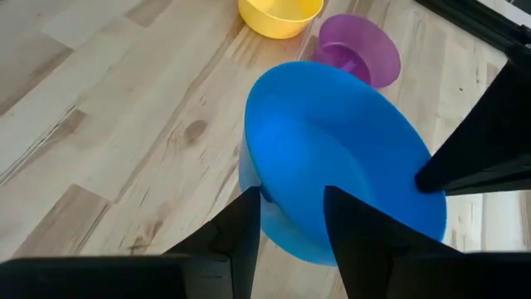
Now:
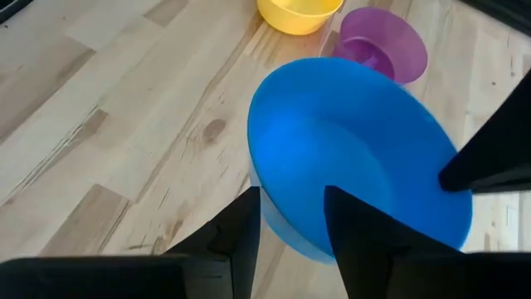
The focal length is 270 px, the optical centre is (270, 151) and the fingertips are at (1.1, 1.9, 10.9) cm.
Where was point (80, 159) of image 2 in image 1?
[56, 159]
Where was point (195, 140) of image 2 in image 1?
[176, 141]
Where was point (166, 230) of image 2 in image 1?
[146, 231]
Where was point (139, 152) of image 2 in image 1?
[119, 152]
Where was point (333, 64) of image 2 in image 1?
[318, 69]
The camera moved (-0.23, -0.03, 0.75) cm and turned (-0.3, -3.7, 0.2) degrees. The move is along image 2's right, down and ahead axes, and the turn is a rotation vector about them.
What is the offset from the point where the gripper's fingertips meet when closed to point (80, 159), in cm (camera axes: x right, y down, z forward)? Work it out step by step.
Same point in image 1: (56, 159)
Lens distortion: small
Without the rotation = (56, 159) rotated by (0.3, 3.7, -0.2) degrees = (83, 158)
Disparity in x = 83 - 80 = 3 px, too small to triangulate
Depth ≈ 25.2 cm
Right of the camera ≈ -18.0 cm
Down from the camera ≈ 0.7 cm
From the fingertips = (right, down, depth) - fingertips = (-18.0, 0.7, 25.2) - (1.1, 1.9, 10.9) = (-19.1, -1.2, 14.3) cm
Between the fingers? no
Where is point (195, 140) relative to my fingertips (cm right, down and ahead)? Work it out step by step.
Same point in image 1: (176, 141)
Lens distortion: small
Without the rotation = (176, 141) rotated by (0.3, 3.7, -0.2) degrees = (195, 140)
Disparity in x = 195 - 195 = 0 px, too small to triangulate
Depth ≈ 28.4 cm
Right of the camera = (x - centre x) × depth / focal length = (195 - 270) × 28.4 / 270 = -7.9 cm
Down from the camera = (y - centre y) × depth / focal length = (140 - 151) × 28.4 / 270 = -1.2 cm
From the fingertips = (right, down, depth) - fingertips = (-7.9, -1.2, 28.4) - (1.1, 1.9, 10.9) = (-9.0, -3.1, 17.5) cm
Between the fingers? no
